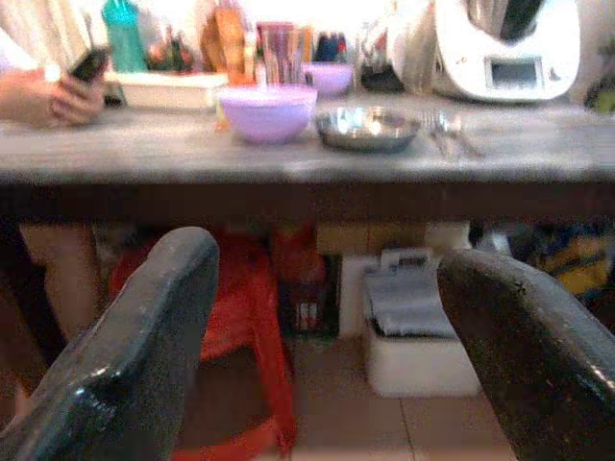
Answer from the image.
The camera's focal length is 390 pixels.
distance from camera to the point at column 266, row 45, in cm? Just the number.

73.4

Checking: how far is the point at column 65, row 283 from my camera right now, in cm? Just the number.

81.6

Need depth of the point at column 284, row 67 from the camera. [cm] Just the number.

72.9

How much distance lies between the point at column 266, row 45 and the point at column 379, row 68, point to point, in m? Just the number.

0.363

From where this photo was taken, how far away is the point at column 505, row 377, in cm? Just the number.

7.7

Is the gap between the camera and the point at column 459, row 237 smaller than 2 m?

Yes

